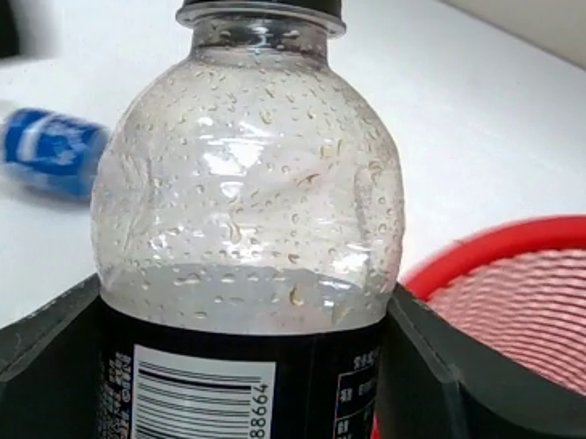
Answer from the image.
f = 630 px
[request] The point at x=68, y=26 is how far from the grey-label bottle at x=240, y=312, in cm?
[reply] As the crow flies, the grey-label bottle at x=240, y=312 to the point at x=68, y=26 is 58.6cm.
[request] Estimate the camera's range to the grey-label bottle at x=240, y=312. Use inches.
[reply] From the viewpoint of this photo, the grey-label bottle at x=240, y=312 is 4.3in away.
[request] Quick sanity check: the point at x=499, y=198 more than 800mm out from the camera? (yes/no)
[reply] no
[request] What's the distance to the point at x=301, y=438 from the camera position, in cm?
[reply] The distance between the lens and the point at x=301, y=438 is 11.3cm.
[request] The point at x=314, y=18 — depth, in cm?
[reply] From the viewpoint of this photo, the point at x=314, y=18 is 12.7cm away.
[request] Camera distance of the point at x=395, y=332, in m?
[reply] The z-distance from the camera to the point at x=395, y=332 is 0.118m.
